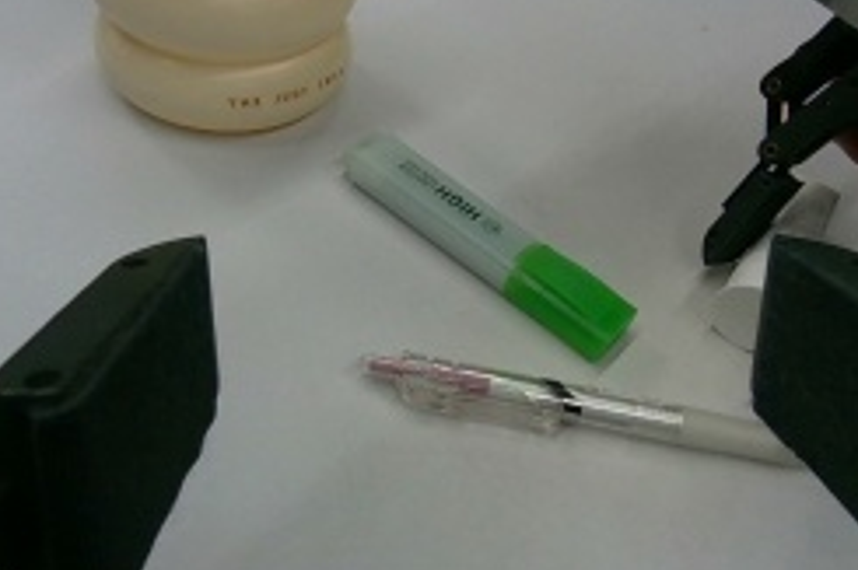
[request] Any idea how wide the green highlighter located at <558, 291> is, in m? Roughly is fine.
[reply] Best guess: 0.02 metres.
